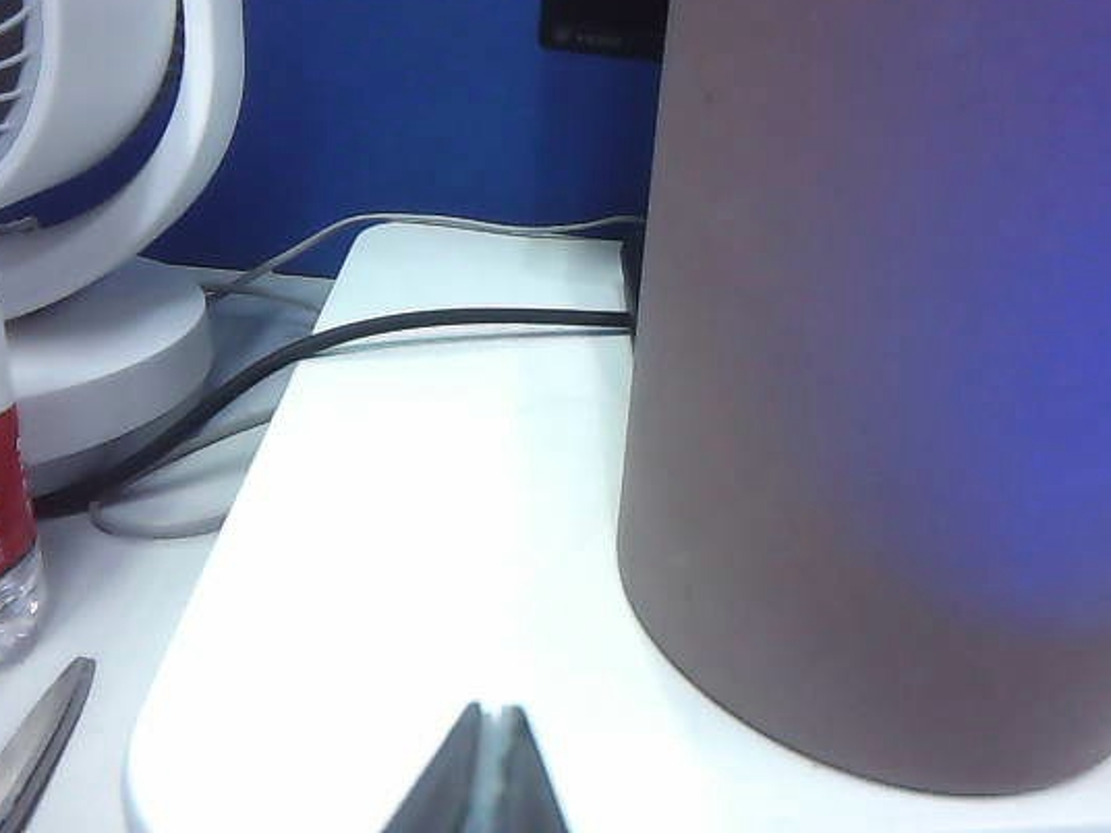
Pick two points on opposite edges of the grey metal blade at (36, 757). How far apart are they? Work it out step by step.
Physical size ≈ 1.7 cm
Edge pixels: (9, 739), (54, 770)
Size in the image = sqrt((54 - 9)^2 + (770 - 739)^2) = 55 px
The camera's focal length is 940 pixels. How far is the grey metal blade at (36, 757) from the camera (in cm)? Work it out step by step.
Distance from the camera = focal length * physical size / size in the image = 940 * 1.7 / 55 = 29.1 cm
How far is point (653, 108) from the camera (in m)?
0.60
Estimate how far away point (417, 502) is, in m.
0.33
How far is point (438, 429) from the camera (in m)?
0.38
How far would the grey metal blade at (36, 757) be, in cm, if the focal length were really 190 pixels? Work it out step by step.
Distance from the camera = focal length * physical size / size in the image = 190 * 1.7 / 55 = 5.9 cm
